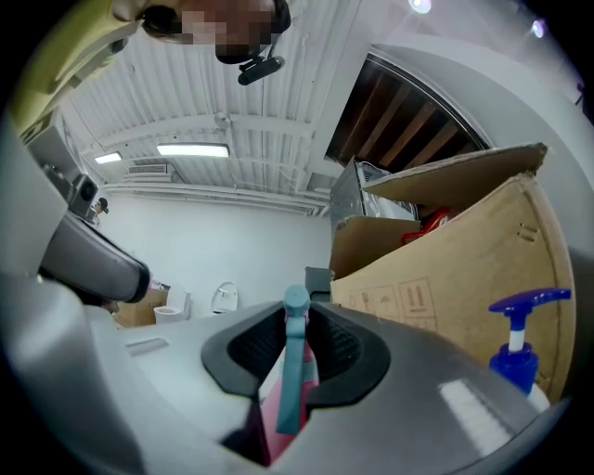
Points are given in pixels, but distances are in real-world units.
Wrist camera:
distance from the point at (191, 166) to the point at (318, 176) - 239 centimetres
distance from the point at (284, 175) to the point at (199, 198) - 184 centimetres
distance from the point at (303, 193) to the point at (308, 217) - 69 centimetres
